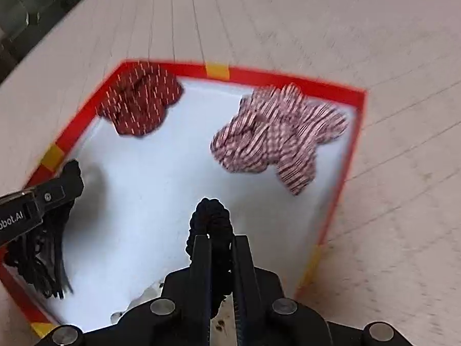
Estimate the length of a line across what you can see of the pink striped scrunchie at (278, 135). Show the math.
True span ≈ 6.6 cm
Edges: (253, 173), (304, 96)
Span in pixels = √((304 - 253)² + (173 - 96)²) = 92 px
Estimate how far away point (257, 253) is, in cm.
19.6
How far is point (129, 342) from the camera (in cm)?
6.6
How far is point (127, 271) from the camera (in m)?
0.21
